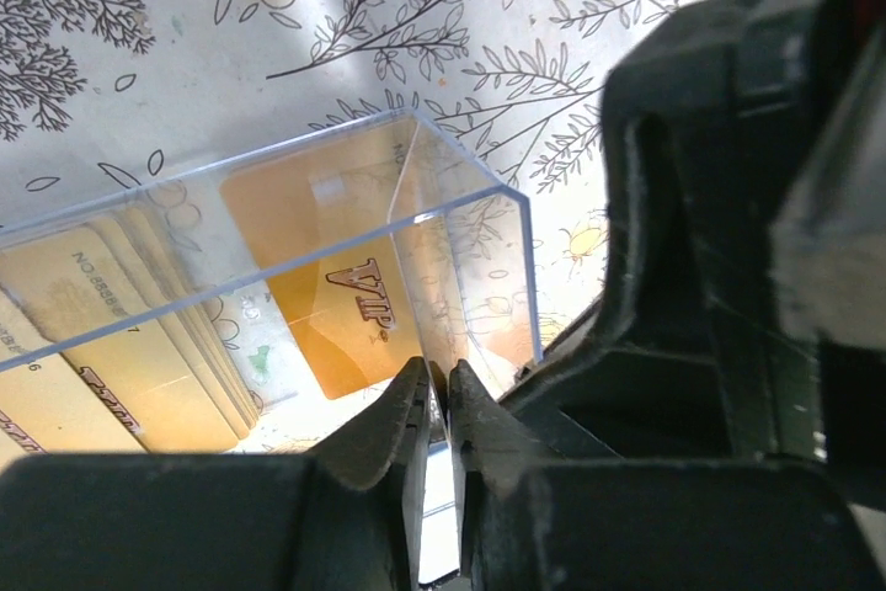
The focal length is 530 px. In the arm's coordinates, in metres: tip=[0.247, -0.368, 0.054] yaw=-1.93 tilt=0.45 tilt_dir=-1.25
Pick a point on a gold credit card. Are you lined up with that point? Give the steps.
Gold credit card: at (60, 273)
Where the gripper would land: (411, 319)
Gap right in the picture ≈ -0.088 m
Gap up in the picture ≈ 0.030 m
Picture right, in the arm's axes = (cos(yaw), sin(yaw)) = (cos(-1.93), sin(-1.93)) = (-0.352, -0.936)
Picture up, in the arm's axes = (-sin(yaw), cos(yaw)) = (0.936, -0.352)
Move = gap right · picture right + gap up · picture up = -0.088 · (-0.352, -0.936) + 0.030 · (0.936, -0.352) = (0.059, 0.072) m
New position = tip + move = (0.247, -0.368) + (0.059, 0.072) = (0.306, -0.296) m
Distance to move = √(0.059² + 0.072²) = 0.093 m
Lined up (within 0.02 m)? 0.093 ≥ 0.02, so no
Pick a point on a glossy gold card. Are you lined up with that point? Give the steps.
Glossy gold card: at (35, 399)
Where the gripper would land: (411, 319)
Gap right in the picture ≈ -0.105 m
Gap up in the picture ≈ -0.002 m
Picture right, in the arm's axes = (cos(yaw), sin(yaw)) = (cos(-1.93), sin(-1.93)) = (-0.352, -0.936)
Picture up, in the arm's axes = (-sin(yaw), cos(yaw)) = (0.936, -0.352)
Move = gap right · picture right + gap up · picture up = -0.105 · (-0.352, -0.936) + (-0.002) · (0.936, -0.352) = (0.035, 0.099) m
New position = tip + move = (0.247, -0.368) + (0.035, 0.099) = (0.282, -0.269) m
Distance to move = √(0.035² + 0.099²) = 0.105 m
Lined up (within 0.02 m)? 0.105 ≥ 0.02, so no
